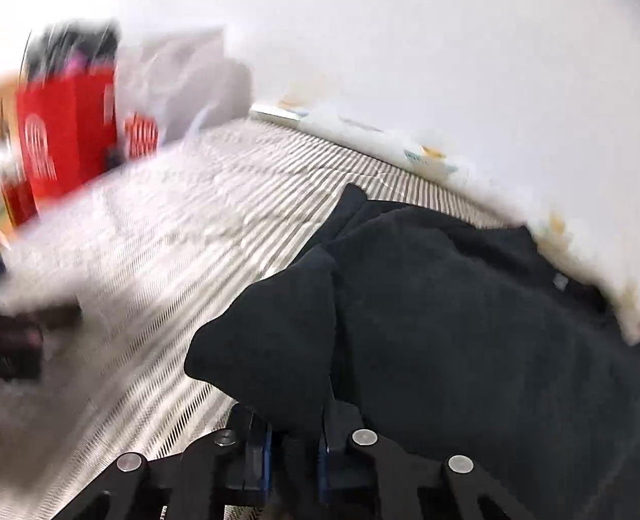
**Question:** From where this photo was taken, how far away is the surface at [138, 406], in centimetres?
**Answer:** It's about 11.9 cm away.

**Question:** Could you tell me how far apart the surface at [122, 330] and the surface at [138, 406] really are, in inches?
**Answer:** It's about 2.0 in.

